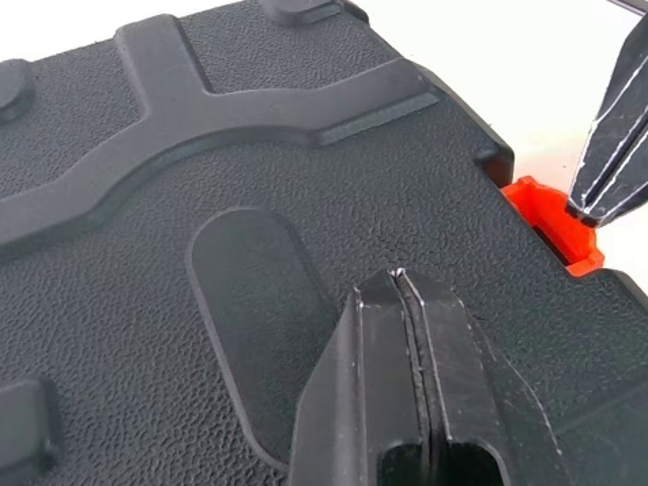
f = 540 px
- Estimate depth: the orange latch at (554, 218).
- 113 millimeters.
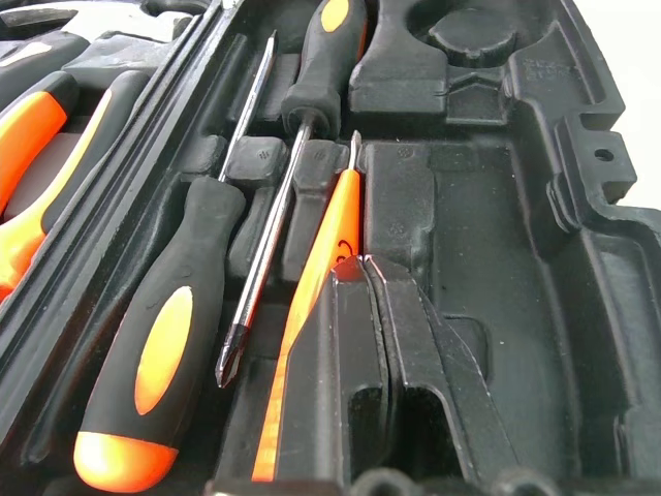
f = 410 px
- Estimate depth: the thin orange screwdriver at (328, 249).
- 108 millimeters.
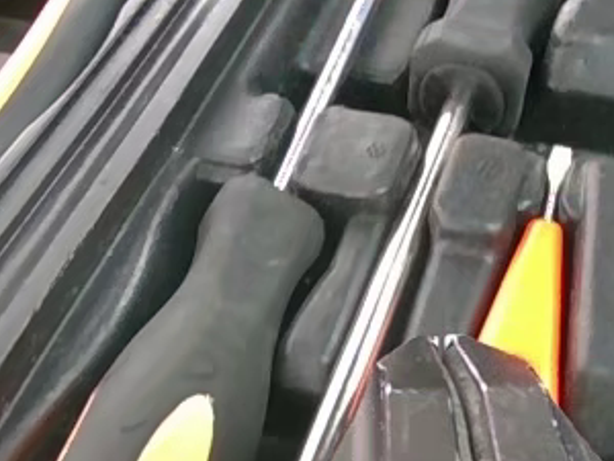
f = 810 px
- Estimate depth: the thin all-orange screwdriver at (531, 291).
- 111 millimeters.
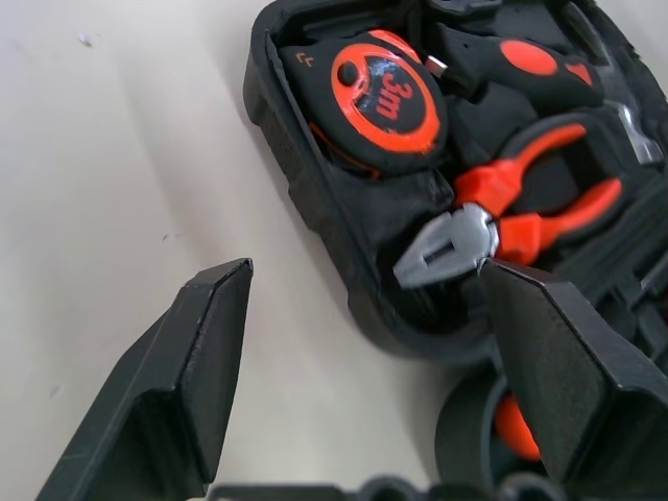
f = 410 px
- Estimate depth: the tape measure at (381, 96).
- 157 millimeters.
